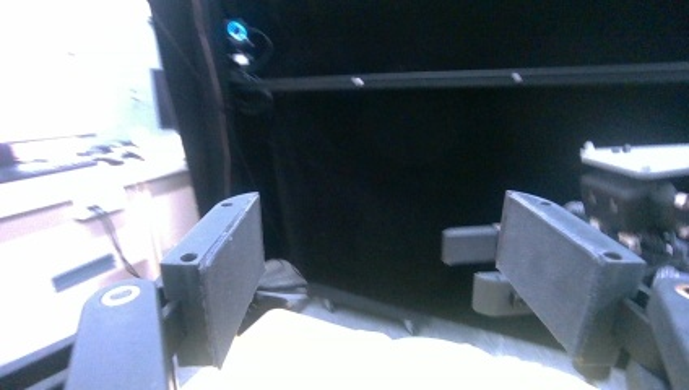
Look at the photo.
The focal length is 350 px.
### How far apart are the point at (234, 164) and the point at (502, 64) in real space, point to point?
Approximately 3.4 feet.

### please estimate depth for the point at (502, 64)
Maybe 3.3 feet.

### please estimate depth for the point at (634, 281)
Its depth is about 0.2 feet.

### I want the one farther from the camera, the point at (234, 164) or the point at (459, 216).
The point at (234, 164), I'd say.

